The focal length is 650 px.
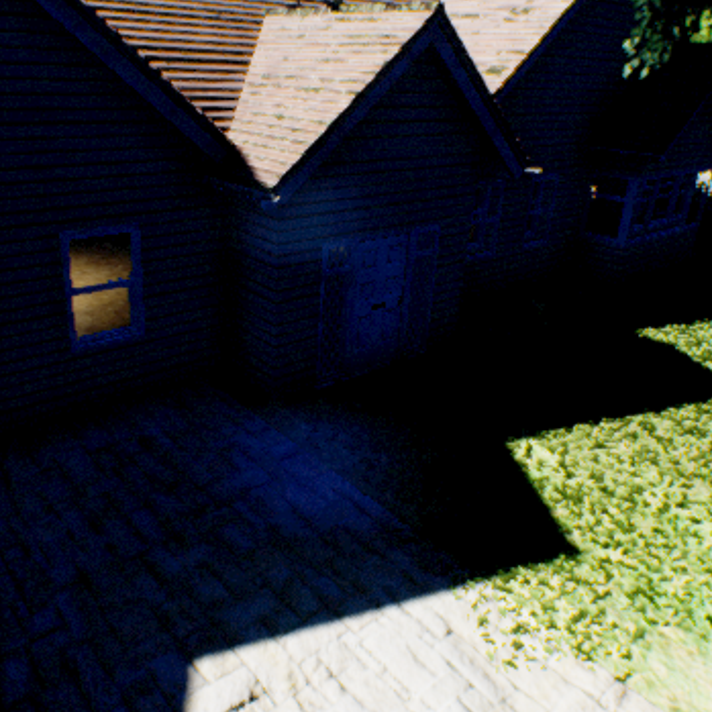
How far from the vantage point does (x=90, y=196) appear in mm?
7765

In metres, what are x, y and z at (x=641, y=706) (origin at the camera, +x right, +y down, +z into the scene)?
(2.23, 2.75, 5.49)

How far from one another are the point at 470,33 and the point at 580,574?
10.6 m

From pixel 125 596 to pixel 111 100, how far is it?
5.56m

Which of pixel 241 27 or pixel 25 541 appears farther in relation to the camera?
pixel 241 27

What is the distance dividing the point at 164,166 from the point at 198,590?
5.25m

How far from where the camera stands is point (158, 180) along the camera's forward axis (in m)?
8.30

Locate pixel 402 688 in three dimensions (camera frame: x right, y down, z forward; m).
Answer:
(0.35, 2.64, 5.41)

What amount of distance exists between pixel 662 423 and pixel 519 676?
547 cm

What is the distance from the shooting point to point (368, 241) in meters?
9.77

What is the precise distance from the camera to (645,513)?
7.76m

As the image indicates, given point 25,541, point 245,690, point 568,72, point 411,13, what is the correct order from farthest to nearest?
point 568,72
point 411,13
point 25,541
point 245,690

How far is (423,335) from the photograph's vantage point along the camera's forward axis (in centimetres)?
1154

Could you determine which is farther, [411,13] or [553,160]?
[553,160]

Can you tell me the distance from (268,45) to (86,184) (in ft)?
13.1

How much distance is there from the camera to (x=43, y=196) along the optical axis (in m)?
7.39

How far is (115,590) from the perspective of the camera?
19.8 ft

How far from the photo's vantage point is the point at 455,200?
10786 millimetres

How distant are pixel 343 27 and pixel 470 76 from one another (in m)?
1.92

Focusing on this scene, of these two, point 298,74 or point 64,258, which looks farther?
point 298,74

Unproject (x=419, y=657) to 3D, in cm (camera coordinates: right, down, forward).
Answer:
(51, 252, 570)

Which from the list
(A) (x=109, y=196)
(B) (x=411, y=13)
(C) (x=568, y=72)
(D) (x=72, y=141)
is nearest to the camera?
(D) (x=72, y=141)

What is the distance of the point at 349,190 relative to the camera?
29.9 feet
